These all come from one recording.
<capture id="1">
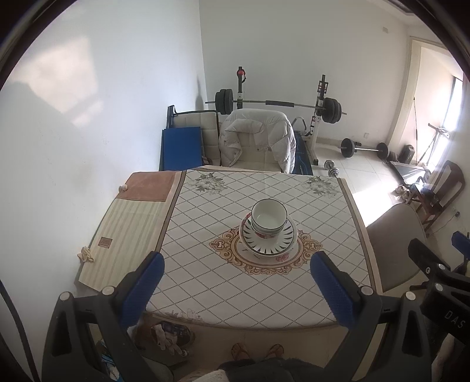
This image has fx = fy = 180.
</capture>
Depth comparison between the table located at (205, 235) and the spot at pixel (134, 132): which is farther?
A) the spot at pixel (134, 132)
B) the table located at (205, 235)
A) the spot at pixel (134, 132)
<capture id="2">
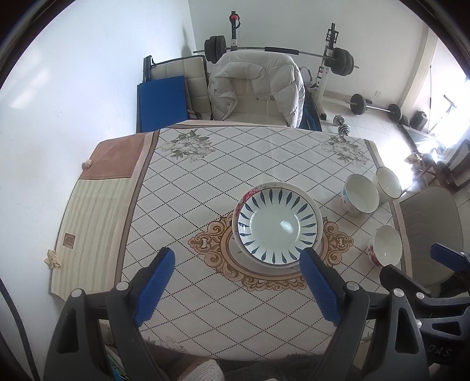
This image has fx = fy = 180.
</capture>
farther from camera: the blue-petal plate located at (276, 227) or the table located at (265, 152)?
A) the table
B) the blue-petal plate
A) the table
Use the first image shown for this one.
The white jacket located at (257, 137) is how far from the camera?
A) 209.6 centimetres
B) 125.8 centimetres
B) 125.8 centimetres
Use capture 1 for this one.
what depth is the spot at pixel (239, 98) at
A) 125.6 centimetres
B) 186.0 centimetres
B) 186.0 centimetres
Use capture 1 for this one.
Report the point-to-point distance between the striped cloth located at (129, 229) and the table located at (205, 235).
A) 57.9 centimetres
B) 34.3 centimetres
B) 34.3 centimetres
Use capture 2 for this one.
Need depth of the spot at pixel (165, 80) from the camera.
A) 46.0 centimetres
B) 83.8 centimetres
B) 83.8 centimetres
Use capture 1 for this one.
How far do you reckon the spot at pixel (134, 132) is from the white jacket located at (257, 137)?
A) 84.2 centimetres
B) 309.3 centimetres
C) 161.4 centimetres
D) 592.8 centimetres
A) 84.2 centimetres
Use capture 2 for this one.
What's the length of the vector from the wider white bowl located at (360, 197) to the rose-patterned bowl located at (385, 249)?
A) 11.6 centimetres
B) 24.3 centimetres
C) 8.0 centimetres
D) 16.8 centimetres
D) 16.8 centimetres
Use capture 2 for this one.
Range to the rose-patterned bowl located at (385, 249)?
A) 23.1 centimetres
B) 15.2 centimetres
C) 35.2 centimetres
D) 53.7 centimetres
C) 35.2 centimetres
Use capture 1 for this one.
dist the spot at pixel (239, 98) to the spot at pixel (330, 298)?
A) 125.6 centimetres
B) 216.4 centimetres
B) 216.4 centimetres
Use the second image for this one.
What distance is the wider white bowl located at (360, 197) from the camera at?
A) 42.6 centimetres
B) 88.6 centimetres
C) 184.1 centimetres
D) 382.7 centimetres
A) 42.6 centimetres
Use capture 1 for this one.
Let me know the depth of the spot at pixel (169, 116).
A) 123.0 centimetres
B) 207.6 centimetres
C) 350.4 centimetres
A) 123.0 centimetres
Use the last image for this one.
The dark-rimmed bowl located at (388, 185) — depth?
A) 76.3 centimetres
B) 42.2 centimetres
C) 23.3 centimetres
B) 42.2 centimetres
